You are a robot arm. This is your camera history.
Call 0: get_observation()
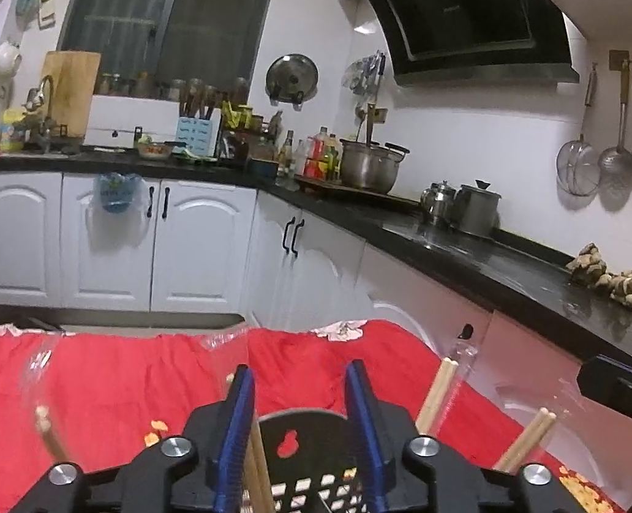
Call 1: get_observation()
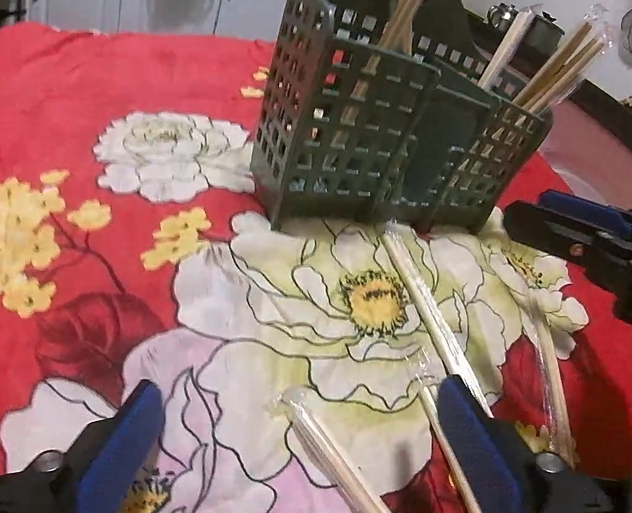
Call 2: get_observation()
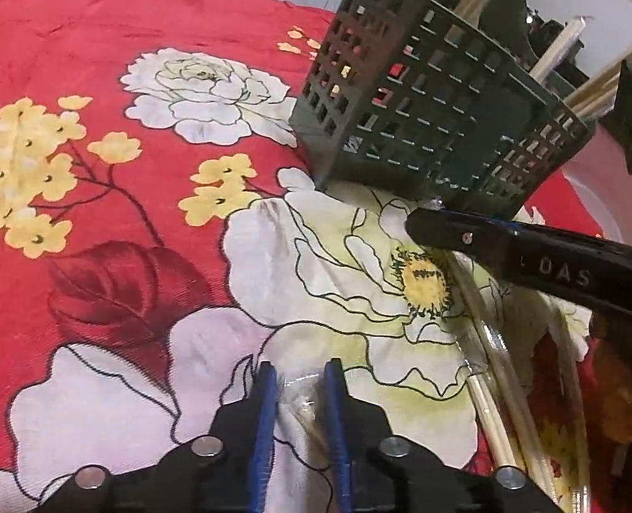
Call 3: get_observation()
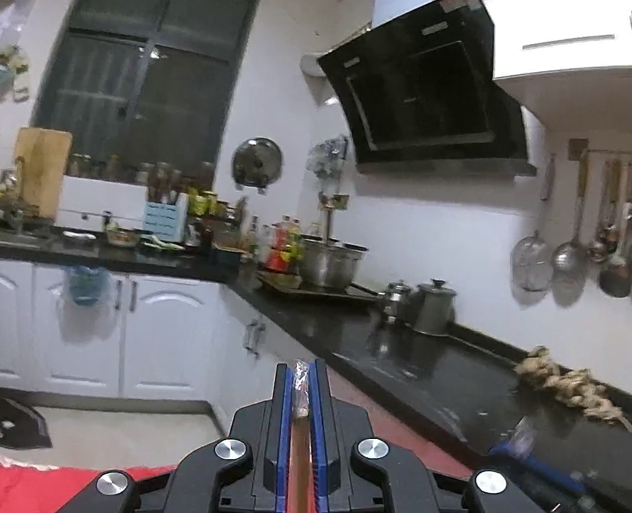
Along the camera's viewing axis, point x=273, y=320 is 43 in out.
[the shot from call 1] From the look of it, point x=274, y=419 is 5 in from the camera.
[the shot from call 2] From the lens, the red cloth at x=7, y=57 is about 6 in away.
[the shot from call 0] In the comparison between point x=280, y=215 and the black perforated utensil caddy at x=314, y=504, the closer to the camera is the black perforated utensil caddy at x=314, y=504.
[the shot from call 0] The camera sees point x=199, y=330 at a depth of 65 in.
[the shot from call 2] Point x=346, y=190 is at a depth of 7 in.
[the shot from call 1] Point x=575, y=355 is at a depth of 8 in.
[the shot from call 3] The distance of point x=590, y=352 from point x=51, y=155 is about 93 in.
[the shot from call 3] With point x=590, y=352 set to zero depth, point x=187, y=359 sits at 31 in.
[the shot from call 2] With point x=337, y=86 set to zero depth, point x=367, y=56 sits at -1 in.
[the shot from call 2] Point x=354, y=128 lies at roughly 7 in from the camera.
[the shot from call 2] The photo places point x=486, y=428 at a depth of 5 in.
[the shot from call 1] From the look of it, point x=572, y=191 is 19 in from the camera.
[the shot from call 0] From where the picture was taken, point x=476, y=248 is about 32 in away.
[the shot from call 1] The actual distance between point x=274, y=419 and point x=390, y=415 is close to 2 in.
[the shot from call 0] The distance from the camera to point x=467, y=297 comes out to 23 in.
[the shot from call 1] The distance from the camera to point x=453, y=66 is 10 in.
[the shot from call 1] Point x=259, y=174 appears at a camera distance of 9 in.
